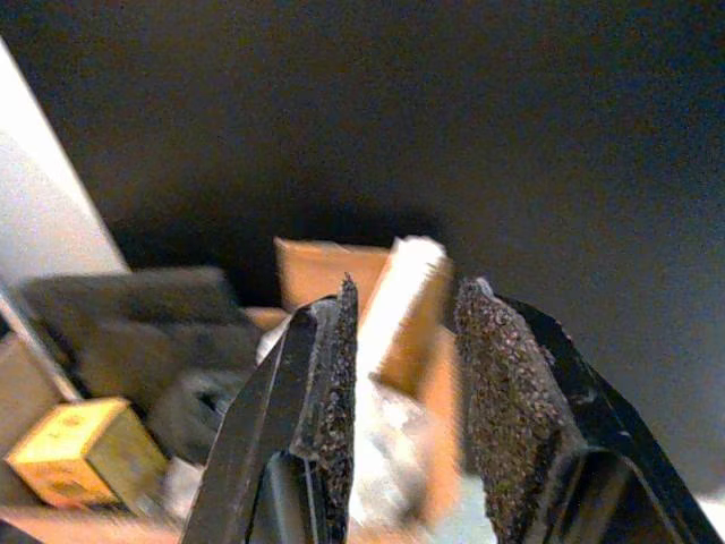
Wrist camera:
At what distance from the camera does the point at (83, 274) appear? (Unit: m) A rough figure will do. 0.49 m
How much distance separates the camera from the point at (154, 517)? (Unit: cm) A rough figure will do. 50 cm
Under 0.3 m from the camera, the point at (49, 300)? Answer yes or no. no
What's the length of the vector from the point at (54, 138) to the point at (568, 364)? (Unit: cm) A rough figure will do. 50 cm
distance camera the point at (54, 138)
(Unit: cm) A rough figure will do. 43 cm
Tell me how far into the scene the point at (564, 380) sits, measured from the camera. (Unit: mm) 67 mm
